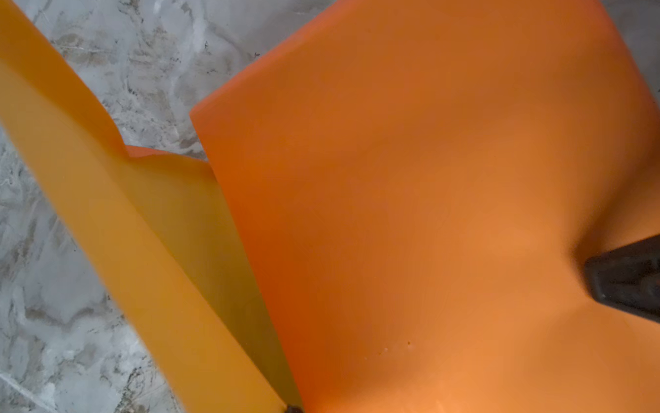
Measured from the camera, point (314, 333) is 13 centimeters away.
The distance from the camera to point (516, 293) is 12 centimeters.
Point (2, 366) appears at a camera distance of 23 centimeters.
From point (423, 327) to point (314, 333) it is 4 centimeters.
